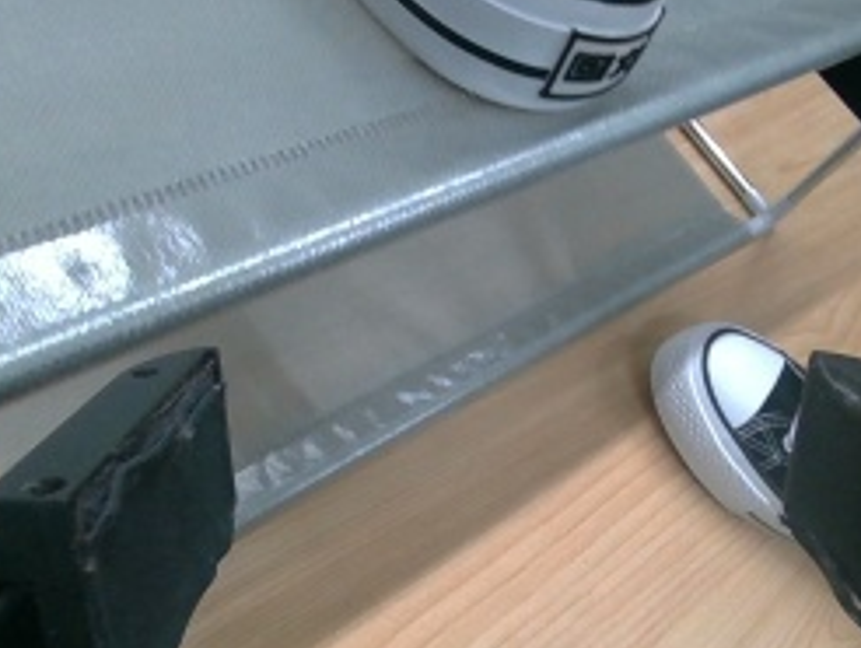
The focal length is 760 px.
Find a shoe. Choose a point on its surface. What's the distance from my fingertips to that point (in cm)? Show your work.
Where the fingertips would meet: at (499, 373), depth ≈ 10.8 cm
Shoe: at (726, 380), depth ≈ 38.1 cm
Forward = object depth - fingertip depth = 38.1 - 10.8 = 27.3 cm
Right of the fingertips ≈ 12.6 cm
Down from the fingertips ≈ -0.9 cm
Total distance = √(forward² + right² + down²) = √(27.3² + 12.6² + (-0.9)²) = 30.1 cm
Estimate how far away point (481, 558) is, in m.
0.34
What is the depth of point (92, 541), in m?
0.07
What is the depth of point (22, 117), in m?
0.14
